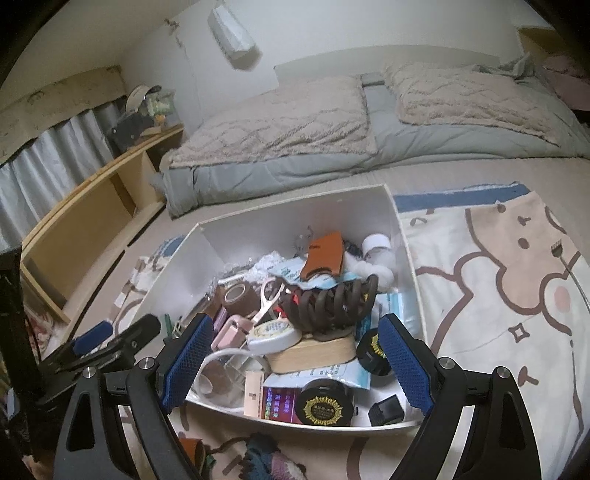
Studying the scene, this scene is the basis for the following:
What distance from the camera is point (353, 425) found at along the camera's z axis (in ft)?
0.537

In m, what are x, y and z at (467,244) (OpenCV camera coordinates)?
(0.255, -0.013, 0.272)

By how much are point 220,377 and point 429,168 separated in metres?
0.640

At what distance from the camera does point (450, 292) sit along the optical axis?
23.4 cm

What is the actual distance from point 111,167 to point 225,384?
83.5 centimetres

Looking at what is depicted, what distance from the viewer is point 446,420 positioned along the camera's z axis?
0.140 feet

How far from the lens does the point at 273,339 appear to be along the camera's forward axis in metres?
0.188

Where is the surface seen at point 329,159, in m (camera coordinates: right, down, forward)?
(0.088, -0.259, 0.585)

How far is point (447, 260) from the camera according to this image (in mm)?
267

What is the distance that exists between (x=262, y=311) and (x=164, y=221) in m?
0.697

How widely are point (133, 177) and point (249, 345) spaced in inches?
40.87

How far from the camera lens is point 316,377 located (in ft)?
0.566

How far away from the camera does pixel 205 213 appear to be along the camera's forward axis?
26.76 inches

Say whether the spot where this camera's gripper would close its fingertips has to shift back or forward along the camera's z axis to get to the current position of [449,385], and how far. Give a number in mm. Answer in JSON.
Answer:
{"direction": "back", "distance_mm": 74}

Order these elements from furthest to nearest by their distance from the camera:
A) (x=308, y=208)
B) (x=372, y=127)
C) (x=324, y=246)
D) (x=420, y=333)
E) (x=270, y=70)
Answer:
(x=270, y=70) > (x=372, y=127) > (x=308, y=208) > (x=324, y=246) > (x=420, y=333)

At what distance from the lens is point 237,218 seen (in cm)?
33.3

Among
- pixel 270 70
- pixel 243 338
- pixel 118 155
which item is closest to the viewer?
pixel 243 338

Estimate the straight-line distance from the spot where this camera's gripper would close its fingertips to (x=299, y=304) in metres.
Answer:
0.067

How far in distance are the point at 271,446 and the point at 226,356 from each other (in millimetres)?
107

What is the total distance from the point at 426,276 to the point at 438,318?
63 mm

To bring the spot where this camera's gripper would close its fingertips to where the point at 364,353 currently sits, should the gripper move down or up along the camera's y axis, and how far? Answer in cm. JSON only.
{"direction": "down", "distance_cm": 5.1}

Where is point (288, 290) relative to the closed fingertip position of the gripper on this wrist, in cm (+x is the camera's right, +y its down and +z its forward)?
(-1.0, 0.2, 11.3)

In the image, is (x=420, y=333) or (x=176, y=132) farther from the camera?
(x=176, y=132)

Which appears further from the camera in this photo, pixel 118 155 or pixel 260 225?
pixel 118 155

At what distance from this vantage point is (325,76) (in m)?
0.722

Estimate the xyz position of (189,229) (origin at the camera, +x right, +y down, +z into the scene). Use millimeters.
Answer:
(-316, -70, 617)
